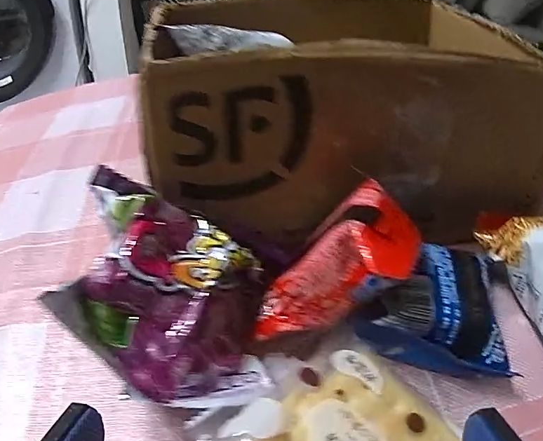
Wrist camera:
How far does the camera sit from the red packet at [330, 279] in millimeters?
Answer:
162 millimeters.
Checking: how far is point [367, 364] from my camera right now in millimeters?
Answer:
154 millimeters.
Where along the depth axis is the blue packet at [450, 307], counting from the camera in millimeters?
Answer:
166 millimeters.
Tell me how far into the scene the purple bag at [169, 300] sits, measured from the camera. In millimeters, please.
Answer:
165 millimeters.
How much is the distance from the open SF cardboard box at [365, 125] to the blue packet at [450, 307] in millimeters?
Answer:
92 millimeters.
